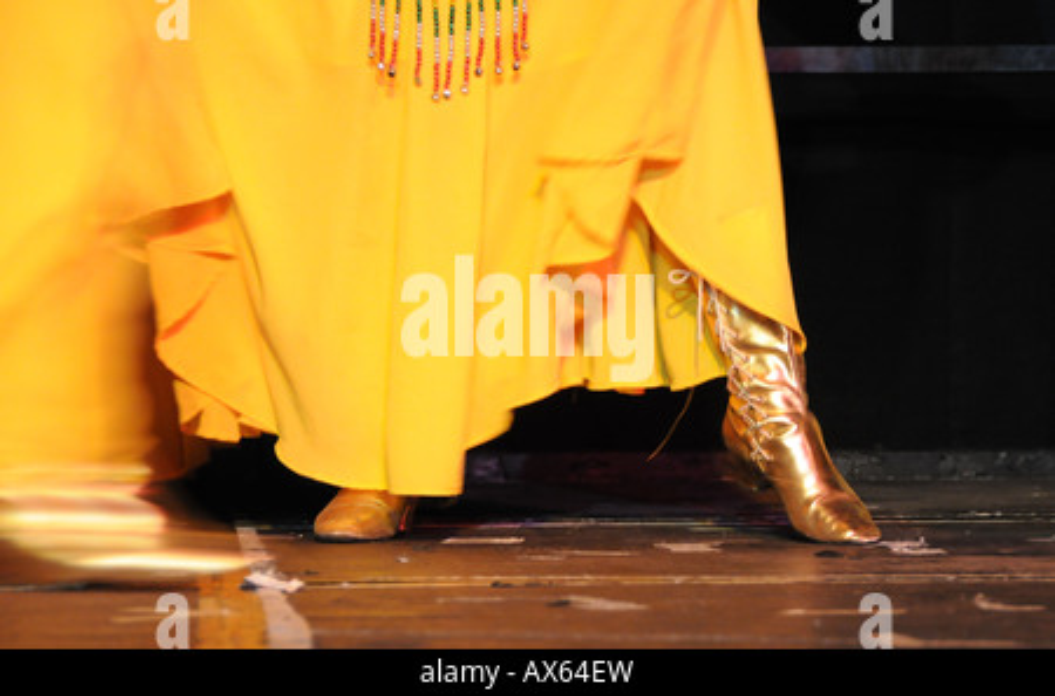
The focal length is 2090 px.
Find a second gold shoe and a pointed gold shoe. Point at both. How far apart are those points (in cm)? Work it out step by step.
Second gold shoe: pixel (364, 516), depth ≈ 228.1 cm
Pointed gold shoe: pixel (781, 427), depth ≈ 230.4 cm
Gap across the image ≈ 46.9 cm
Depth gap = 230.4 − 228.1 = 2.3 cm
Distance = √(gap across the image² + depth gap²) = √(46.9² + 2.3²) = 47.0 cm
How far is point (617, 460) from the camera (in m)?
2.958
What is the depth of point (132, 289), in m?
2.365
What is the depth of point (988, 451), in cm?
296.2
